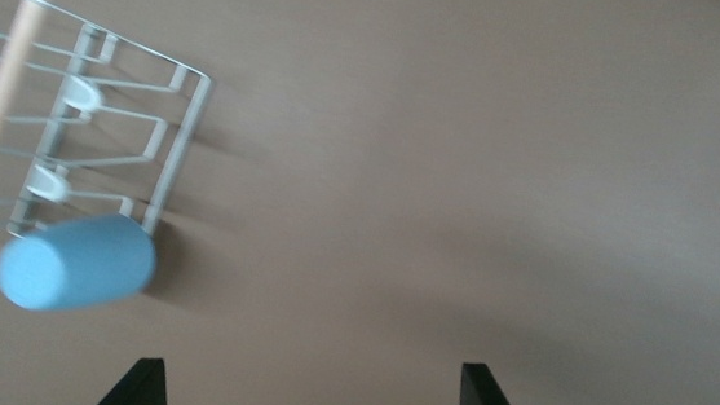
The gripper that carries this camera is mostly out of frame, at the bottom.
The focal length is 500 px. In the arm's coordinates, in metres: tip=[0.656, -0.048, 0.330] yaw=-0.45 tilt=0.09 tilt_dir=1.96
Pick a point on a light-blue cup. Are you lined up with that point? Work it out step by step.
Light-blue cup: at (89, 260)
Going straight down, the gripper lands at: (358, 256)
Gap right in the image ≈ -0.196 m
Gap up in the image ≈ 0.017 m
Image right, in the arm's axes = (cos(yaw), sin(yaw)) = (cos(-0.45), sin(-0.45)) = (0.900, -0.435)
Image up, in the arm's axes = (-sin(yaw), cos(yaw)) = (0.435, 0.900)
Move = gap right × image right + gap up × image up = -0.196 × (0.900, -0.435) + 0.017 × (0.435, 0.900) = (-0.169, 0.101) m
Target = tip + move = (0.656, -0.048) + (-0.169, 0.101) = (0.487, 0.053) m
Length of the move = √((-0.169)² + 0.101²) = 0.197 m
Lined up (within 0.02 m)? 0.197 ≥ 0.02, so no
